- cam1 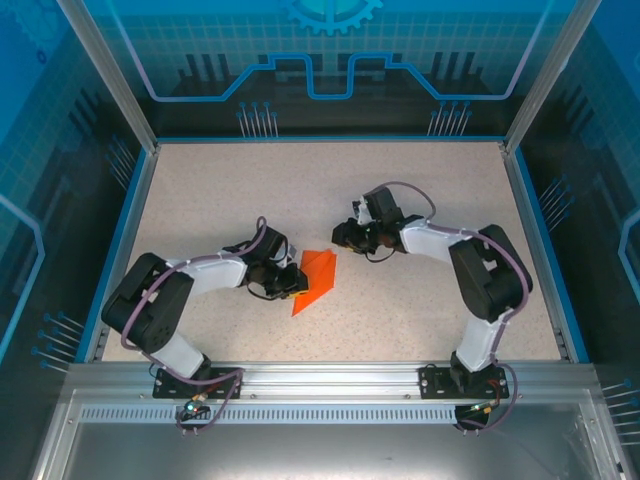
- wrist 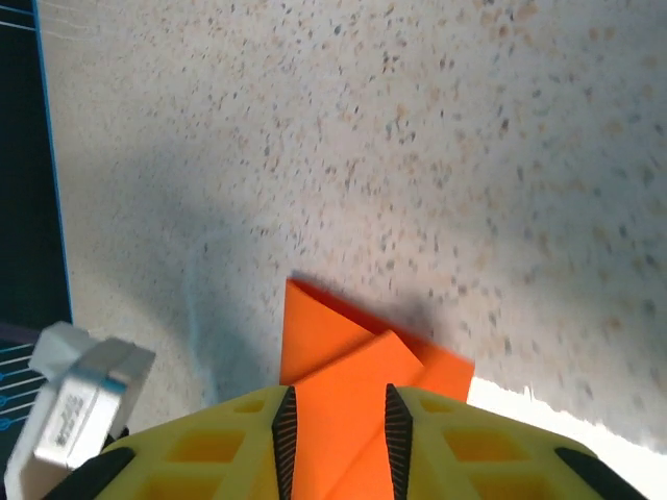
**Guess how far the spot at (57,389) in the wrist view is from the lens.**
158 mm

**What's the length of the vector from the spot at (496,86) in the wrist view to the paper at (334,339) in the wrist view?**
110 mm

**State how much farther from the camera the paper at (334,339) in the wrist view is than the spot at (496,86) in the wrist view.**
57 mm

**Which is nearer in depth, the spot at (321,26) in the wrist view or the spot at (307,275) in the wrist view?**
the spot at (321,26) in the wrist view

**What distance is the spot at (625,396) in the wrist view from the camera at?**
100 mm

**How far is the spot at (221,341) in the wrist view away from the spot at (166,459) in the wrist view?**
196 mm

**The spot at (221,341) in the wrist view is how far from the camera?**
251 mm

